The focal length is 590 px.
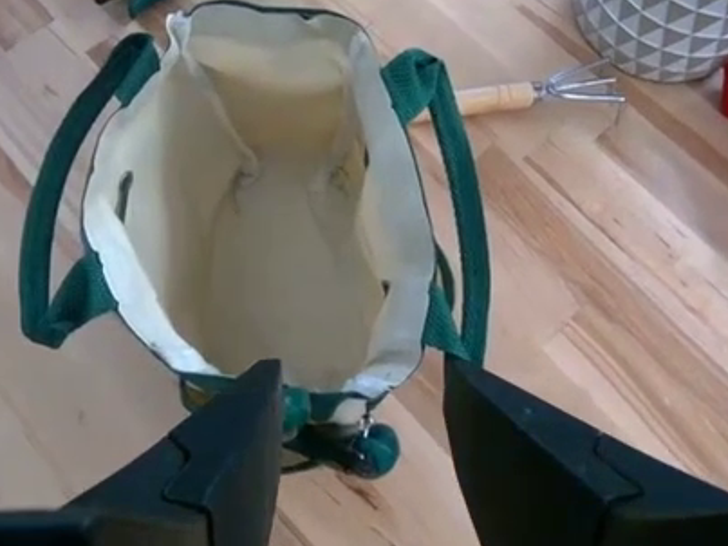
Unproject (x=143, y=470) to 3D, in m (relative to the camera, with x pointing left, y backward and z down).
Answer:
(0.024, -0.063, 0.022)

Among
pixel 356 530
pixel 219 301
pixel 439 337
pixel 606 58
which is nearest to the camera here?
pixel 439 337

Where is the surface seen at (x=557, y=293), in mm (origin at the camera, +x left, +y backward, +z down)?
(-124, -391, 14)

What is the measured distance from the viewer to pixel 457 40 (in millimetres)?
447

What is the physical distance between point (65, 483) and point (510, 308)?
29.2cm

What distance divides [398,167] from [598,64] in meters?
0.27

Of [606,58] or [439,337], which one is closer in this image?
[439,337]

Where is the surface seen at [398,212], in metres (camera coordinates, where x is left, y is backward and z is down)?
(-0.014, -0.249, -0.025)

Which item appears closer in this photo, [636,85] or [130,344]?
[130,344]

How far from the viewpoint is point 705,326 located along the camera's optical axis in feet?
1.28

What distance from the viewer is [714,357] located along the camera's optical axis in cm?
38.5

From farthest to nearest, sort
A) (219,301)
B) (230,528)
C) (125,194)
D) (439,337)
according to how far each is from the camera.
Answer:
1. (219,301)
2. (125,194)
3. (439,337)
4. (230,528)

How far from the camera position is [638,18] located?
40.0cm

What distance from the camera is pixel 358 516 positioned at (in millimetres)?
336

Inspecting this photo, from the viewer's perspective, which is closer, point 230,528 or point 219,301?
point 230,528

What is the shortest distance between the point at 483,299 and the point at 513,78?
0.815 feet

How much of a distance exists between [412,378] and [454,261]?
83mm

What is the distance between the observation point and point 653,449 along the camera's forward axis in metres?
0.36

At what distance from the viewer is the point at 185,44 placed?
269mm

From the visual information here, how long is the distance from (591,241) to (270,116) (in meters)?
0.23

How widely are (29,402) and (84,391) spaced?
3.3cm

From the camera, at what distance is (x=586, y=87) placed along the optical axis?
0.44m

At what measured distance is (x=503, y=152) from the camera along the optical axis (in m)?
0.42
